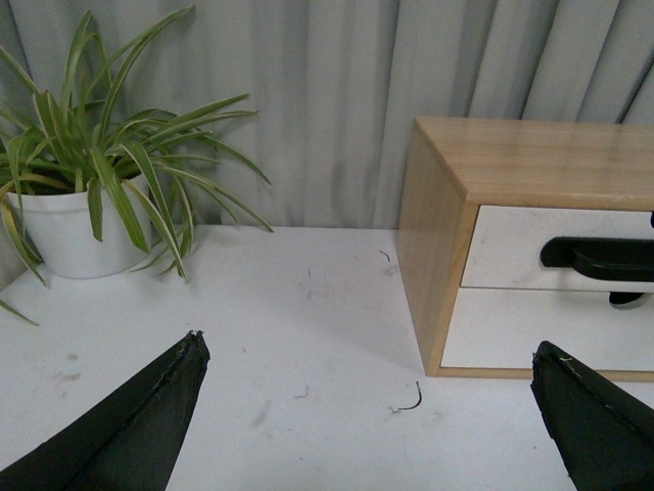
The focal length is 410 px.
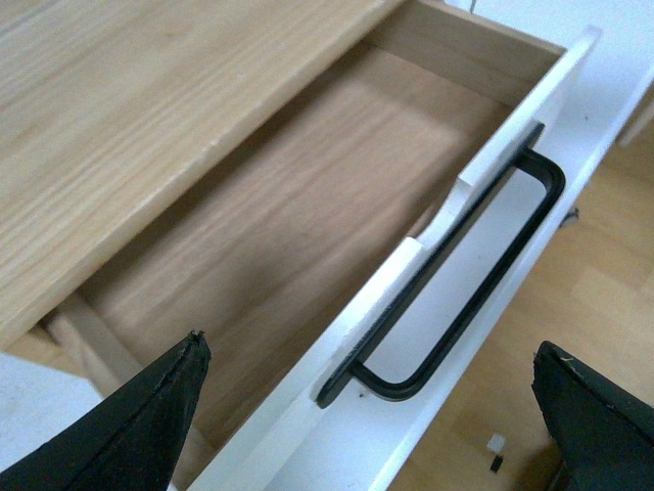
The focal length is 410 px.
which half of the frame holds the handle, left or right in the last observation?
right
